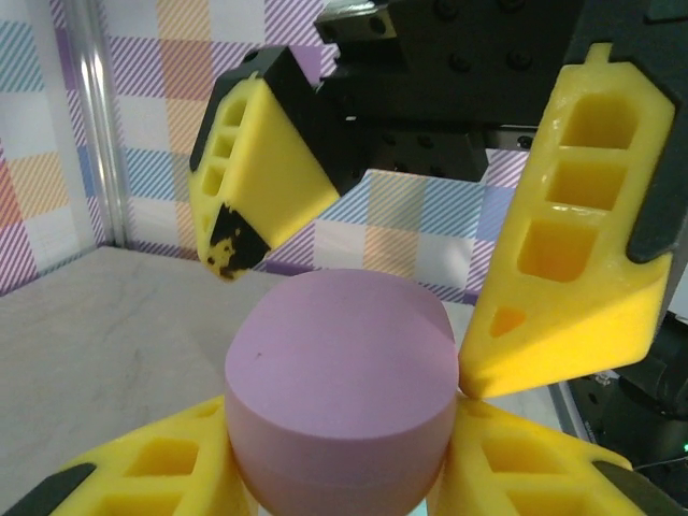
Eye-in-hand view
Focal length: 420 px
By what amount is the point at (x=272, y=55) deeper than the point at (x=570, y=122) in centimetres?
6.2 centimeters.

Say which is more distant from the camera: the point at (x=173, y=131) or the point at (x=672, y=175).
The point at (x=173, y=131).

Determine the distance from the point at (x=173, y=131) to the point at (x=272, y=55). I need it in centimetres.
65.0 centimeters.

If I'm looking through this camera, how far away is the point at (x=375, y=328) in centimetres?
7.6 centimeters.

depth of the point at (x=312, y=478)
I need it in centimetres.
5.9 centimeters.

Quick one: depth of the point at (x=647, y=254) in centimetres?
6.3 centimeters.

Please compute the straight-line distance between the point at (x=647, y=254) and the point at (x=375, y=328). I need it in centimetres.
4.4 centimeters.

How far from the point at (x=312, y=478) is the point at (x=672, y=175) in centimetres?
7.0 centimeters.

